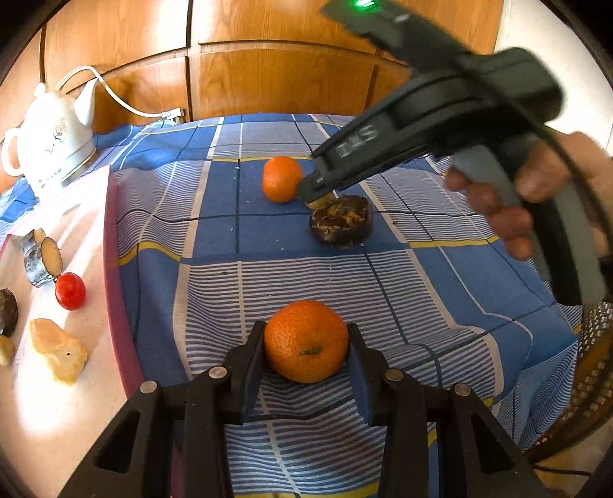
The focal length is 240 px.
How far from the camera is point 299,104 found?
41.6 cm

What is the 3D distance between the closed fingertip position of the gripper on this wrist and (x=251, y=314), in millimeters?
31

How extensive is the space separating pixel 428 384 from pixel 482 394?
42mm

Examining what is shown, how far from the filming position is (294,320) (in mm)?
100

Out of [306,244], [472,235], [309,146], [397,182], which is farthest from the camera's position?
[309,146]

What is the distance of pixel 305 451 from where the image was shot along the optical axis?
7.4 cm

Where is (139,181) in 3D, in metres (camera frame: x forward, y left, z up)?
(0.205, 0.186, 0.097)

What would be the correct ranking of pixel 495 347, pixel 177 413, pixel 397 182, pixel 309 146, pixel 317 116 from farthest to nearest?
1. pixel 317 116
2. pixel 309 146
3. pixel 397 182
4. pixel 495 347
5. pixel 177 413

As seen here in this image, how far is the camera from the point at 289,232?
18.3 centimetres

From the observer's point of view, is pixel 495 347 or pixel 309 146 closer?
pixel 495 347

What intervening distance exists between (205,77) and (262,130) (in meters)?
0.202

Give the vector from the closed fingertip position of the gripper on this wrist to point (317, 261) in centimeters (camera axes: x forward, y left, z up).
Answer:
(3.6, -0.9, 3.9)

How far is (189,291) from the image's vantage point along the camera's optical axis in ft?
0.416

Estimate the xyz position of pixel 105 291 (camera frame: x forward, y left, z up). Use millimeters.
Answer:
(90, 104, -13)

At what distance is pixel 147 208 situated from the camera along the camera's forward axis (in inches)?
6.75

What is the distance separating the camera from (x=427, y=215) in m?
0.227

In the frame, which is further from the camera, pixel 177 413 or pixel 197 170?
pixel 197 170

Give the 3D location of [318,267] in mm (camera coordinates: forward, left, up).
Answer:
(163, -10, 0)

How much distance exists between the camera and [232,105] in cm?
38.4

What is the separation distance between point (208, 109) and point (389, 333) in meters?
0.505

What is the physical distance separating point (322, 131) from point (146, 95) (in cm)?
37.3

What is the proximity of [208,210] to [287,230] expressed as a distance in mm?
73

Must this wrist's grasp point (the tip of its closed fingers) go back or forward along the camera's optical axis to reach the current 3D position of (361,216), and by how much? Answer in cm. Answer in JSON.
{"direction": "forward", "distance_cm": 2.8}

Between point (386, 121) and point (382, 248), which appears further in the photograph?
point (382, 248)

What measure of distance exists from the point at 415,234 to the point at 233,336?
0.178m

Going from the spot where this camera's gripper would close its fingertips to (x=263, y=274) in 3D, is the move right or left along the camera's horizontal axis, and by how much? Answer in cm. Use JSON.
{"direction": "left", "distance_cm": 2.6}

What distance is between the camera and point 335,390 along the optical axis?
0.099 meters
